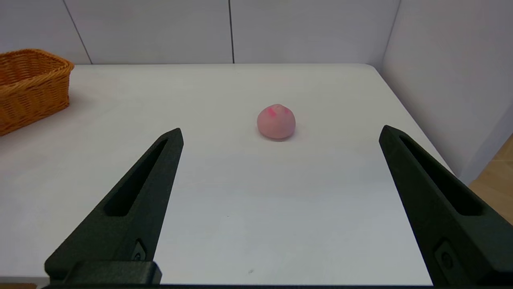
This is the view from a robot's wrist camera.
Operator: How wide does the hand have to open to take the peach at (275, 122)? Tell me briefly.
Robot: A gripper closing on the peach at (275, 122) needs an opening of about 6.1 centimeters.
